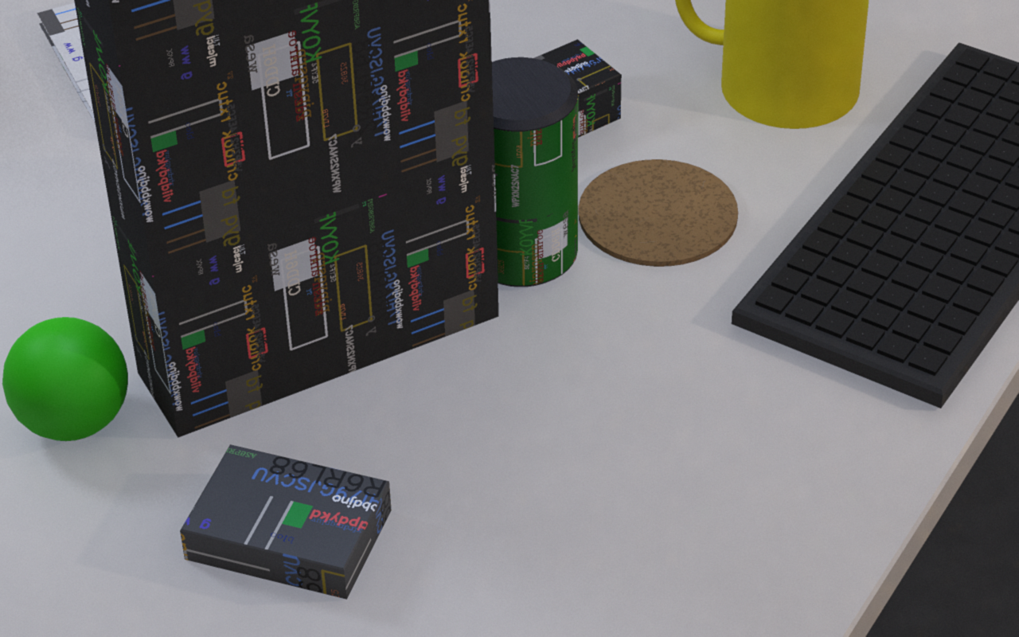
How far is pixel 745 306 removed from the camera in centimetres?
133.9

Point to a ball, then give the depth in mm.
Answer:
(65, 379), 1245 mm

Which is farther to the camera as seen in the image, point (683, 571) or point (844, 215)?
point (844, 215)

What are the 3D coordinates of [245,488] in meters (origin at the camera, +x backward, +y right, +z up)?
(-1.229, -0.137, -0.088)

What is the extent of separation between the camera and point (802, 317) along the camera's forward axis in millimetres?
1328

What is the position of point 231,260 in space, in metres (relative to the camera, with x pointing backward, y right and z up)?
(-1.230, -0.144, 0.030)

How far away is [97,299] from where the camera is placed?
4.510 feet

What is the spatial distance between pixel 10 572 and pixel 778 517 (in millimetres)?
398

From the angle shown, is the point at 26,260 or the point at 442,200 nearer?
the point at 442,200

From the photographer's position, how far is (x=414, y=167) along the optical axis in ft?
4.114

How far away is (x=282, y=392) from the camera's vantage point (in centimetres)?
130.8

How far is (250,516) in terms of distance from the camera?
1.214 metres

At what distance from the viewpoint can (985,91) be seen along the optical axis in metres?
1.479

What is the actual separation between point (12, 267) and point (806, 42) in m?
0.493

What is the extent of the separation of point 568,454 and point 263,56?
27.8 cm

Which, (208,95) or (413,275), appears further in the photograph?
(413,275)

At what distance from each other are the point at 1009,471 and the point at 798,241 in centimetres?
112.3

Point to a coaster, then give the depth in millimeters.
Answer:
(657, 212), 1417 millimeters

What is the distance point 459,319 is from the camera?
1.342 m
